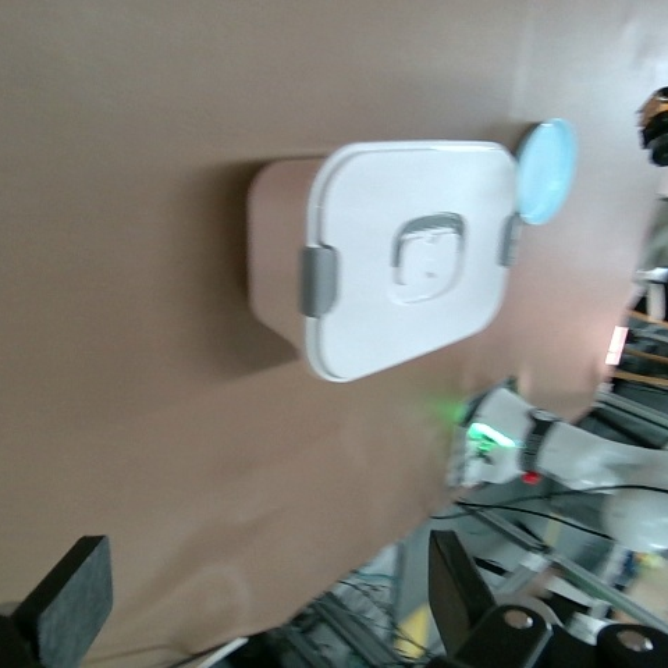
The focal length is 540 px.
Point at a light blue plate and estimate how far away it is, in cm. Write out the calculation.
Pixel: (546, 169)
Edge pixels: (545, 120), (545, 221)
Size in pixels = 221 - 120 = 101 px
Physical size ≈ 18.2 cm
Distance = focal length × physical size / size in pixels = 540 × 18.2 / 101 = 97.3 cm
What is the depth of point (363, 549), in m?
0.99
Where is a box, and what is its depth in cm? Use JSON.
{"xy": [409, 258], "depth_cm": 56.5}
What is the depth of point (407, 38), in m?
0.67
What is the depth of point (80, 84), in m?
0.46
